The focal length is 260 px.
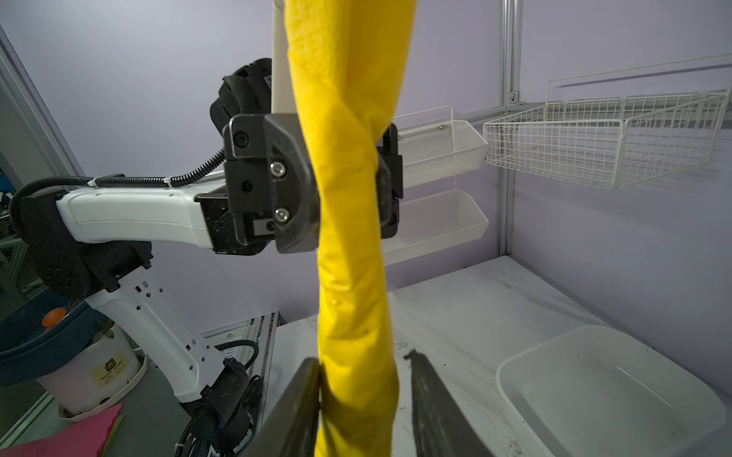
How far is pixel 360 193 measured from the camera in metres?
0.070

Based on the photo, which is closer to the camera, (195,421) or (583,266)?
(195,421)

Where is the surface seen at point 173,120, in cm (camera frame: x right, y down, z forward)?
(-41.0, -20.6, 55.9)

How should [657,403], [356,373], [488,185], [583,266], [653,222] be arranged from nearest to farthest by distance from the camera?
[356,373], [657,403], [653,222], [583,266], [488,185]

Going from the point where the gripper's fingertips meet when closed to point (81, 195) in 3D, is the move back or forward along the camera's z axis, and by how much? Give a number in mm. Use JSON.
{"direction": "forward", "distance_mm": 181}

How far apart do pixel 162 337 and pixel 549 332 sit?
0.692 m

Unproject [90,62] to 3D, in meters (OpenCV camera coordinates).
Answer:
(-0.532, -0.292, 0.503)

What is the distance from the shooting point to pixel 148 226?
0.894 ft

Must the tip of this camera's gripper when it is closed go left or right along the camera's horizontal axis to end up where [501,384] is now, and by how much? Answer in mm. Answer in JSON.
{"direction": "right", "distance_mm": 219}

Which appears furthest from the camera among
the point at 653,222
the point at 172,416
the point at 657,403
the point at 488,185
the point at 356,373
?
the point at 488,185

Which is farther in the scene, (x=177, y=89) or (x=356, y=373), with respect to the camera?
(x=177, y=89)

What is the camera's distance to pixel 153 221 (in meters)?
0.269

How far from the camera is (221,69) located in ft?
1.796

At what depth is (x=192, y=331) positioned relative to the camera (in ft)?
1.306

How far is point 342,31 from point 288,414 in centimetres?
9.3

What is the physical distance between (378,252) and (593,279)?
2.360 ft

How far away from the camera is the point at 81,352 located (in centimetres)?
53.2

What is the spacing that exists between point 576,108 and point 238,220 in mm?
628

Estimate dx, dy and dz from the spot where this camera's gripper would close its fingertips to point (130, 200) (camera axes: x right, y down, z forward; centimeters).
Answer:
(-23.9, -7.1, 17.2)

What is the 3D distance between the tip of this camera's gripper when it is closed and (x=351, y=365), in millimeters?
25

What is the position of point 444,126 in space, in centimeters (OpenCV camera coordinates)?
(21.0, -22.4, 64.9)

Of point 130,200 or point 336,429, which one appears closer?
point 336,429

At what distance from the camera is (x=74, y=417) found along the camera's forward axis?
0.548 m

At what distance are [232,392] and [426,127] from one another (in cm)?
64.8

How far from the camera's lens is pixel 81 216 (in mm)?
278

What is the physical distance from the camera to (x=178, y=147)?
57.8 cm

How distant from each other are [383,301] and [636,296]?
0.674 metres
